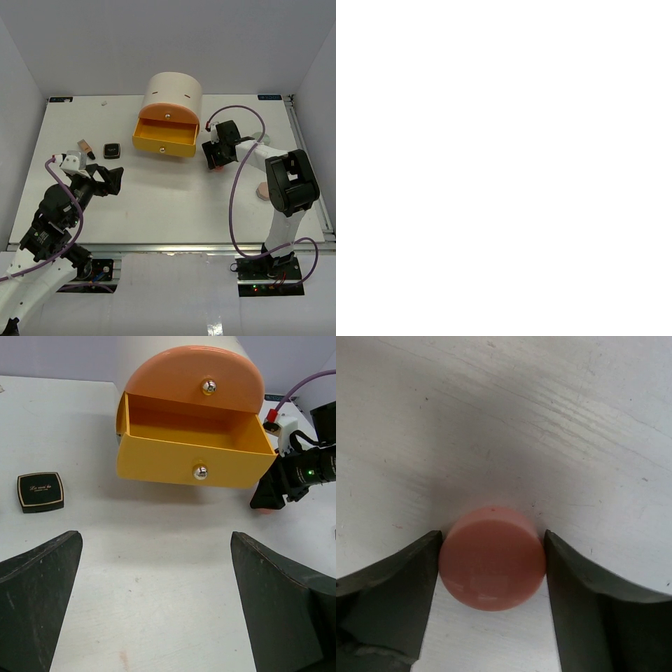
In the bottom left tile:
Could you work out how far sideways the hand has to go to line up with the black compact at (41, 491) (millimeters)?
left by 192mm
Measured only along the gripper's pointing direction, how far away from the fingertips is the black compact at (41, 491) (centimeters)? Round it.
21cm
